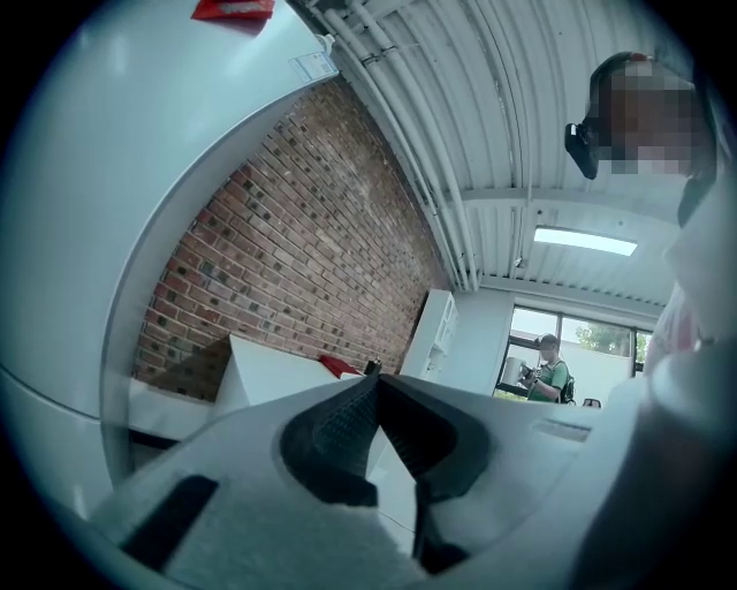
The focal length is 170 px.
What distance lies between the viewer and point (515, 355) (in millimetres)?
2476

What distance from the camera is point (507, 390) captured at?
227.6 centimetres

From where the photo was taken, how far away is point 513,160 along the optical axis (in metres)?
1.161

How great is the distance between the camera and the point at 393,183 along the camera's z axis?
1.408 meters

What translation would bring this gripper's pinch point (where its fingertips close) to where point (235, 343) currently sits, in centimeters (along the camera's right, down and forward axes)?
(-61.6, 18.9, 50.6)

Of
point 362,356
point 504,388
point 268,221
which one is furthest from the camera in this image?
point 504,388

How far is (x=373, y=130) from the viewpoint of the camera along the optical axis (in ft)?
3.692

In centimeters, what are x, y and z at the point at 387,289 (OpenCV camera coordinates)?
(11.1, 1.2, 156.6)

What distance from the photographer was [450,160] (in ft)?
4.898

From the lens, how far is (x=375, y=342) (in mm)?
1558

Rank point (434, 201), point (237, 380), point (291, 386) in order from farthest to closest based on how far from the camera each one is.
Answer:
point (434, 201) → point (291, 386) → point (237, 380)

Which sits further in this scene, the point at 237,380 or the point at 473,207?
the point at 473,207

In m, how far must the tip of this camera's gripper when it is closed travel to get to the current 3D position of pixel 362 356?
1.433

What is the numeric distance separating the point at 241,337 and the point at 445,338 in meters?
2.207

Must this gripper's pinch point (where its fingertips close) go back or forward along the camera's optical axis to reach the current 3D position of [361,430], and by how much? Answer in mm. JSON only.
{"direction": "back", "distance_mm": 27}

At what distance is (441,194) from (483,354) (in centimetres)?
252.8

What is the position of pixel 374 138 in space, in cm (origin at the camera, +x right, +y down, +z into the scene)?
(-0.4, -122.0, 115.3)

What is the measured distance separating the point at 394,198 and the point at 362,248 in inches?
24.00

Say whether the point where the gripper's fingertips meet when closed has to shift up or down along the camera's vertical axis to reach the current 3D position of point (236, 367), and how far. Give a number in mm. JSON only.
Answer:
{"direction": "down", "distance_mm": 217}

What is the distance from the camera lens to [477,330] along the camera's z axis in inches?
107.38

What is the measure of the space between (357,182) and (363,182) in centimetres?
6.1

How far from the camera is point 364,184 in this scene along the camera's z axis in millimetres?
1164

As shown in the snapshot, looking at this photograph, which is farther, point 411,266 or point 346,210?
point 411,266

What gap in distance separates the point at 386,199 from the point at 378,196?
10.3 cm

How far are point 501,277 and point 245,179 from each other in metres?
3.659

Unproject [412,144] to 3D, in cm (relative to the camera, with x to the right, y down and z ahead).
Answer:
(30.9, -118.7, 117.0)

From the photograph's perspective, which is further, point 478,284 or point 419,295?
point 478,284
